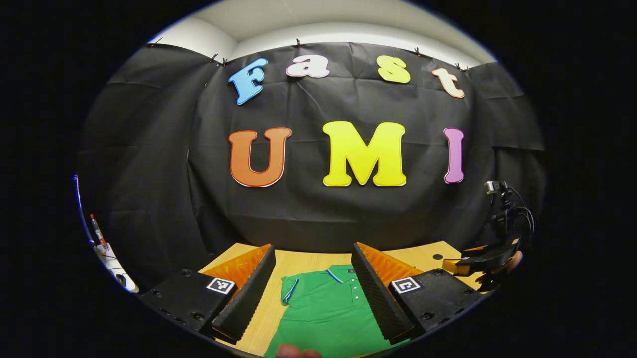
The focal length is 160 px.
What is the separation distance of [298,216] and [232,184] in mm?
161

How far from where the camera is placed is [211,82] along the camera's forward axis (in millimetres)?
287

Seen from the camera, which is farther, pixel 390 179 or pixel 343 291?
pixel 390 179

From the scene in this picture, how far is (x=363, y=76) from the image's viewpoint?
0.861 feet

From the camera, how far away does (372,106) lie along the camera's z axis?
268 millimetres

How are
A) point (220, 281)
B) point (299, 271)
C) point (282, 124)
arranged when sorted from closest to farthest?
point (220, 281), point (299, 271), point (282, 124)

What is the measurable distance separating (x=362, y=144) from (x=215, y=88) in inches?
16.01

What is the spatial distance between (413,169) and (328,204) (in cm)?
18.8

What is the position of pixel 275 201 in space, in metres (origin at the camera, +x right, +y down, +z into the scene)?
(-0.081, 0.045, 0.302)

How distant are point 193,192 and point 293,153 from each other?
26.6 cm

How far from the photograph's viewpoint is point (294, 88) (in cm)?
27.6

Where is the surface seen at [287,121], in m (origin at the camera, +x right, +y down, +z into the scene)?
(-0.057, -0.133, 0.284)

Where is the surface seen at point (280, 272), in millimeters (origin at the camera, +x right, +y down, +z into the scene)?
(-63, 178, 228)

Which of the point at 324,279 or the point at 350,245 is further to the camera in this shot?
the point at 350,245

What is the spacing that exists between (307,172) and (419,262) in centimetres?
30.1

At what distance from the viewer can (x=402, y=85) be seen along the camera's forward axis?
255 mm

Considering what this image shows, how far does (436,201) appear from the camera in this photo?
280 millimetres

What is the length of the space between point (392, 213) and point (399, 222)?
0.103 ft

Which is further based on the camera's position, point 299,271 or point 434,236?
point 434,236

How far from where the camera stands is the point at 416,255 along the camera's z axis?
0.251 metres

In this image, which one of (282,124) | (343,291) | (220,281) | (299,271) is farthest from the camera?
(282,124)

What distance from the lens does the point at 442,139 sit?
0.262 metres

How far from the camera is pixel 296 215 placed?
0.303m
